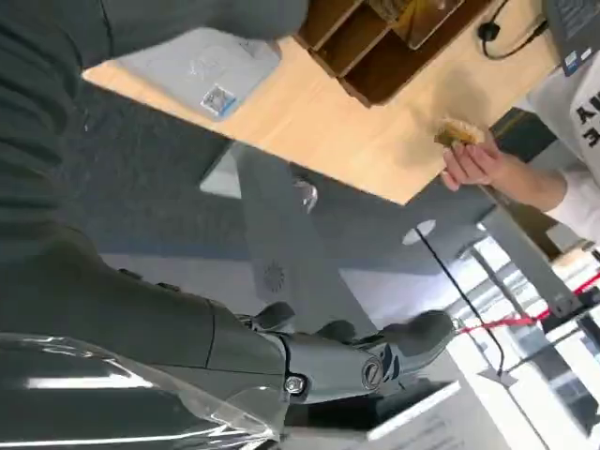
**Question:** Quick one: depth of pixel [538, 147]? Answer in a sentence.
**Answer:** The z-distance from the camera to pixel [538, 147] is 2.677 m.

**Question:** Identify the one closer to the camera: pixel [596, 222] or pixel [577, 383]. Answer in a sentence.
**Answer:** Of pixel [596, 222] and pixel [577, 383], nearest the camera position is pixel [596, 222].

**Question:** Quick one: depth of pixel [457, 62]? Answer in a sentence.
**Answer:** Measured from the camera, pixel [457, 62] is 0.477 m away.

**Question:** From this vantage point, how far off is pixel [506, 99]? Answer in a sentence.
**Answer:** Pixel [506, 99] has a depth from the camera of 0.596 m.

